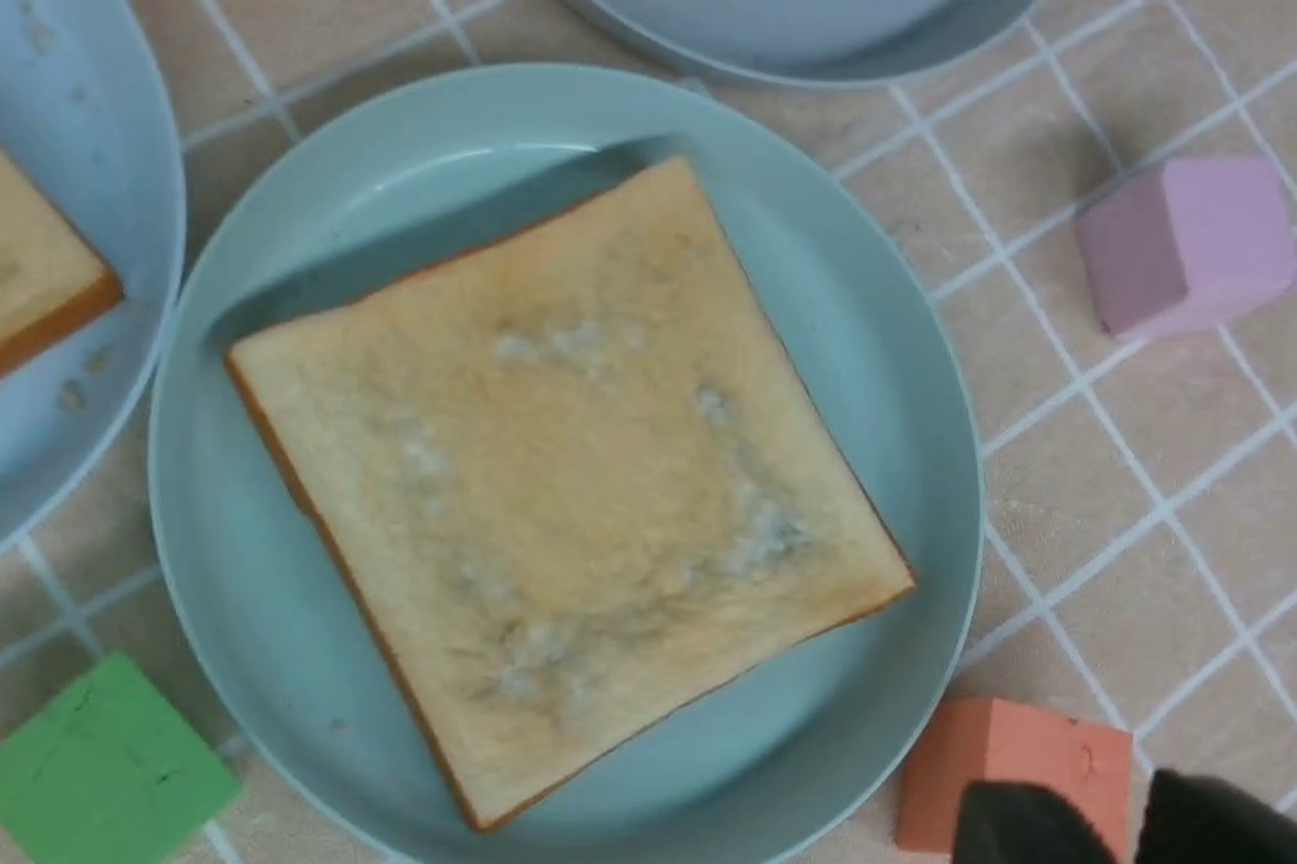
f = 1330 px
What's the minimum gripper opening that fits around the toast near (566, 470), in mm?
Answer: 113 millimetres, roughly.
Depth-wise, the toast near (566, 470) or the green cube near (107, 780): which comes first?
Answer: Closer: the green cube
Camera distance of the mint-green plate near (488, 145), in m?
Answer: About 0.312 metres from the camera.
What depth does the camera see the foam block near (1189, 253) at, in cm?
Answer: 32.5 centimetres from the camera.
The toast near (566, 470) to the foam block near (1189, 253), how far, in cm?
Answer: Approximately 16.4 centimetres.
